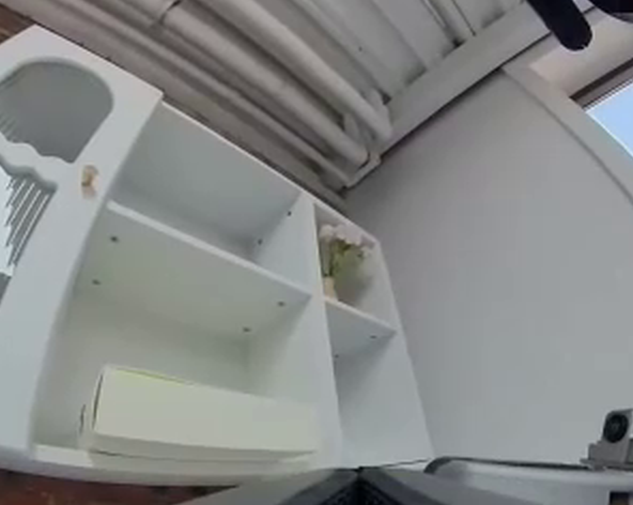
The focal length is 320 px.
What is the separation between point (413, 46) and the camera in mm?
1542

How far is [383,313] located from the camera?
2.897ft

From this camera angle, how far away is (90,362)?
19.67 inches

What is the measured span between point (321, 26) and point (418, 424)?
174.4 centimetres

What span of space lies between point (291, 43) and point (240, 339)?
1.080 meters

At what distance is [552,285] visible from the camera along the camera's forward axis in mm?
864

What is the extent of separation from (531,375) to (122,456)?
101.4 centimetres

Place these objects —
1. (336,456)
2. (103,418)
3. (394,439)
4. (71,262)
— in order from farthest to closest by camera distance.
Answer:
(394,439), (336,456), (71,262), (103,418)

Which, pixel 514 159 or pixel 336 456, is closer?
pixel 336 456

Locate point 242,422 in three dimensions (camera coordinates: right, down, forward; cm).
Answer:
(-8.1, 17.4, 30.5)

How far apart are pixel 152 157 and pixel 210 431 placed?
0.681 meters

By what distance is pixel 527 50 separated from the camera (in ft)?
4.267

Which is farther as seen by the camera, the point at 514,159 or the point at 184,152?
the point at 514,159

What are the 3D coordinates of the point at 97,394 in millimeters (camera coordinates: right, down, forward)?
(-192, 115, 237)

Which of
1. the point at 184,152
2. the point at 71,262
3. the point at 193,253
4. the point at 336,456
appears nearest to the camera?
the point at 71,262

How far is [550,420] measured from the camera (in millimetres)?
696

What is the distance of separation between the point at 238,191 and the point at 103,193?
1.444 ft

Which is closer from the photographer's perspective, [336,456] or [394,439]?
[336,456]

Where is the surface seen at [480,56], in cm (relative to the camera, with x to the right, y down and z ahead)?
(76.4, -98.8, 136.9)

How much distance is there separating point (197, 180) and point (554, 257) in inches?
43.22

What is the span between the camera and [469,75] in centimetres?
143.0

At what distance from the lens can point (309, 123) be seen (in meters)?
1.388

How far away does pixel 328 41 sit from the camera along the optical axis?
60.44 inches
